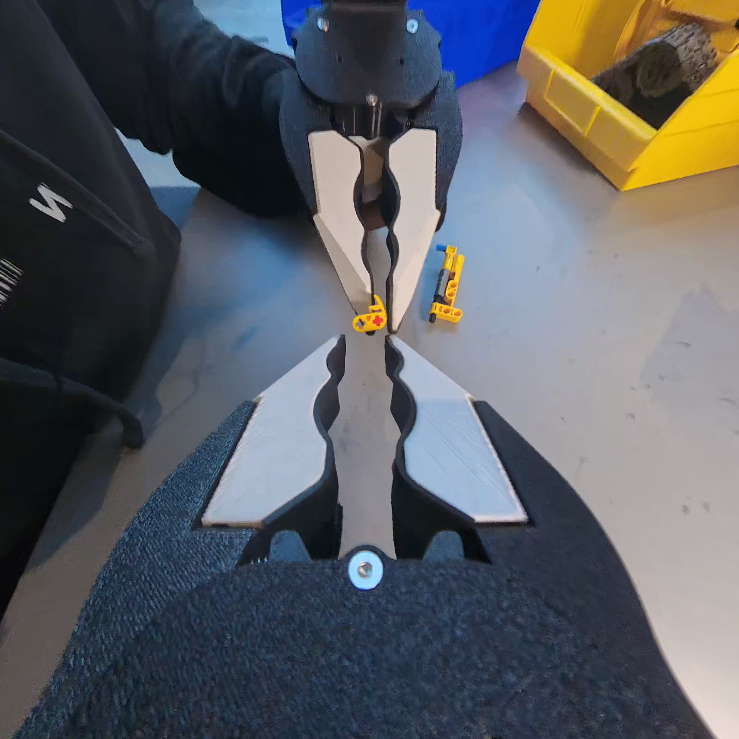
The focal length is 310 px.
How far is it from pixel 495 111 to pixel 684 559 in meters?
0.454

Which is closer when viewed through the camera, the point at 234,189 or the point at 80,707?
the point at 80,707

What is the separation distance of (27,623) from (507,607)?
0.241 meters

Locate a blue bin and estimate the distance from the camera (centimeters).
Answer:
[480,36], 35.7 centimeters

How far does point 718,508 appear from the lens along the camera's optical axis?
17.0cm

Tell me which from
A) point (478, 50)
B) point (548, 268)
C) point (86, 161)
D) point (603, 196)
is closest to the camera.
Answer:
point (86, 161)

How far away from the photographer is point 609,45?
1.153ft

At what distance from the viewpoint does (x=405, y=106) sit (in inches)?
6.09

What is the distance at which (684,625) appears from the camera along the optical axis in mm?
148

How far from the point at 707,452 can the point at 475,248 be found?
20.6 cm

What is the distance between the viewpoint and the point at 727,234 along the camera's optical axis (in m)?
0.264

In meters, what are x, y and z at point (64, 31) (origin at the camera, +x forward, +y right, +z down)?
(0.215, -0.211, -0.234)

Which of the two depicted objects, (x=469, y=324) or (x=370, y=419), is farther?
(x=469, y=324)

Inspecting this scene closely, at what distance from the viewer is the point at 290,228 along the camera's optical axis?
11.34 inches

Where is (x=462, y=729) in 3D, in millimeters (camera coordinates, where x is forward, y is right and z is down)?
(37, 11, 43)

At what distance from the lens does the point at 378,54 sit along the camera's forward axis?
152mm

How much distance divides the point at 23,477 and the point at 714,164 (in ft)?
1.882

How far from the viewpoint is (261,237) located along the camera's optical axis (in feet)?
0.926
